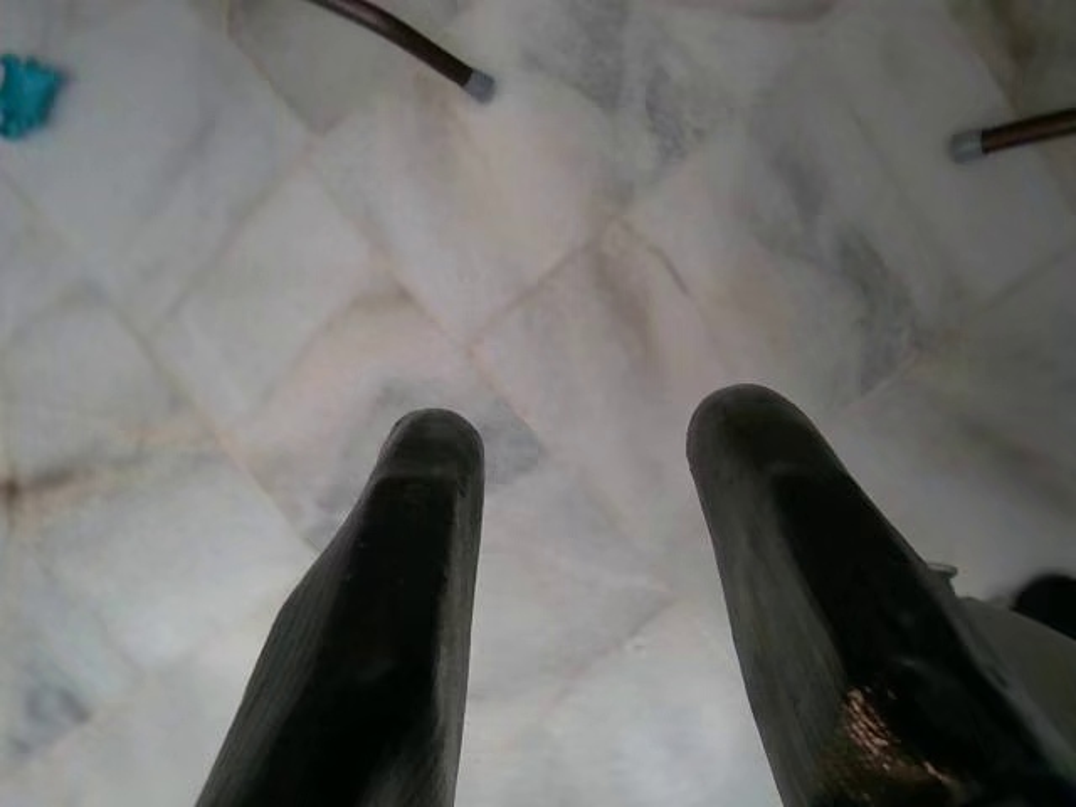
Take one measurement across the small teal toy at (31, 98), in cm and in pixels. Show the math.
Actual span ≈ 8.8 cm
Edge pixels: (31, 58), (31, 131)
Apparent span = 131 − 58 = 73 px
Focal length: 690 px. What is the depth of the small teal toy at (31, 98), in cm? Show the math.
Depth = focal length × actual span / apparent span = 690 × 8.8 / 73 = 83.2 cm
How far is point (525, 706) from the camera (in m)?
0.665
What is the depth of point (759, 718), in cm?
9.1
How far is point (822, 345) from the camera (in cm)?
65.1
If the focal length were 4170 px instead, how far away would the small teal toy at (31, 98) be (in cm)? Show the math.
Depth = focal length × actual span / apparent span = 4170 × 8.8 / 73 = 502.7 cm
